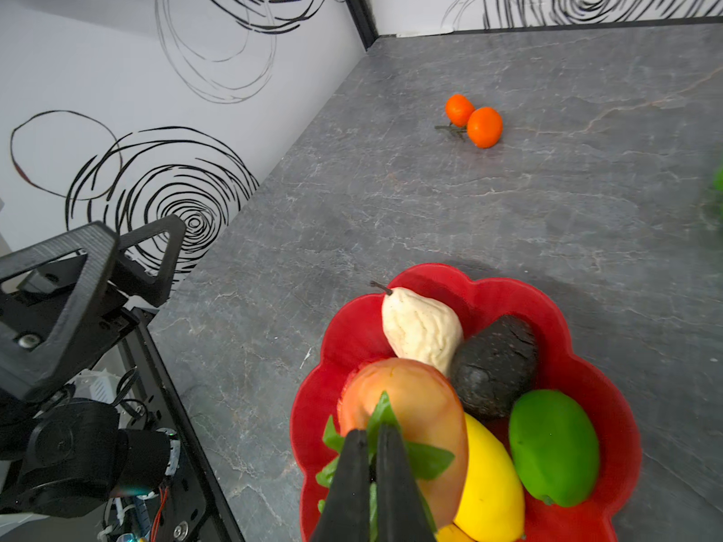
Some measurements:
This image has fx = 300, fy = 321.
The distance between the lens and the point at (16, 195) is 0.438 m.
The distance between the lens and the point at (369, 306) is 0.307 m.
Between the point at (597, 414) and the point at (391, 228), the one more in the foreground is the point at (597, 414).
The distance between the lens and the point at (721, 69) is 0.295 m.
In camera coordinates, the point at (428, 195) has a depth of 0.396 m.
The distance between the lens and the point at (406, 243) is 0.377 m.
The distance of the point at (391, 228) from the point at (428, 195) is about 0.063 m.
